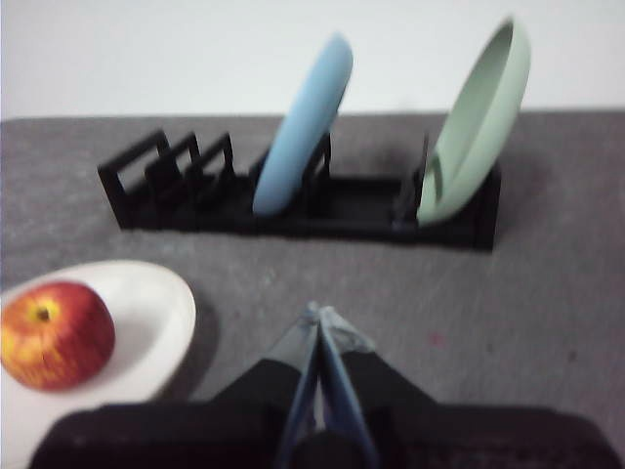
farther one between point (288,347) and point (187,388)	point (187,388)
camera range to point (23,259)	47 centimetres
viewer distance to point (145,85)	84 centimetres
nearest to cam (point (397,146)|point (272,368))	point (272,368)
viewer distance to point (131,313)	38 centimetres
d(point (397,146), point (272,368))	58 centimetres
